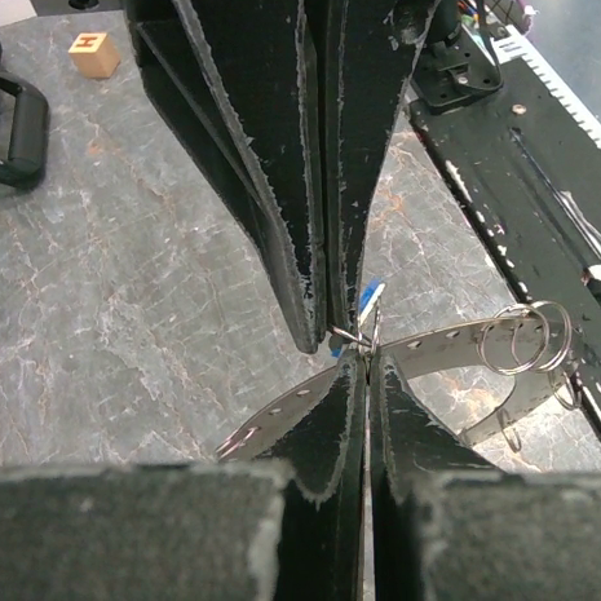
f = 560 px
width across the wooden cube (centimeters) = 4.0
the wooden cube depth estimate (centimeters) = 52.9
